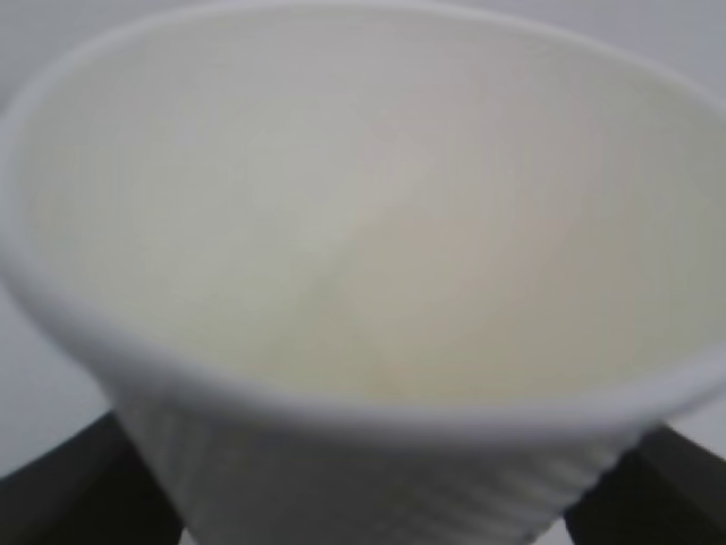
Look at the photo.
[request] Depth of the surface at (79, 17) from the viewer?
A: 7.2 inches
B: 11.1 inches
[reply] B
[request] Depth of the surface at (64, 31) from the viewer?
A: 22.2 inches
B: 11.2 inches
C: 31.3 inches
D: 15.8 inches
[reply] B
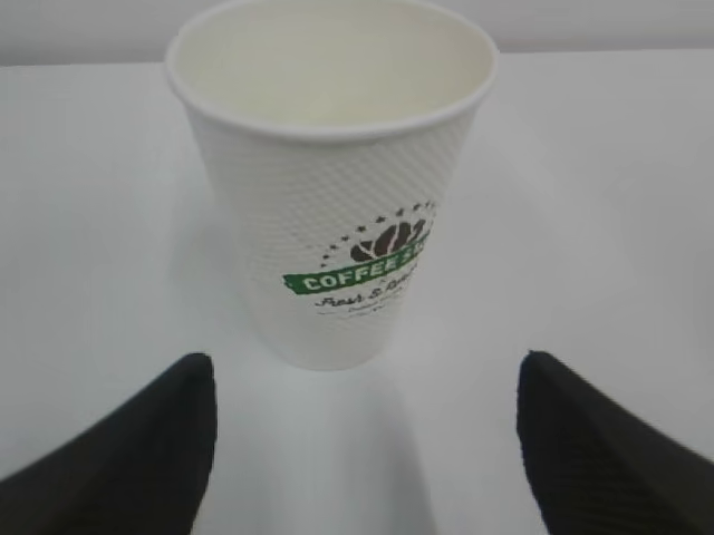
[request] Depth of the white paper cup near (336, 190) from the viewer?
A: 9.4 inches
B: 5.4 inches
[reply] B
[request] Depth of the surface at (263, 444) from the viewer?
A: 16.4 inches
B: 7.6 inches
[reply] B
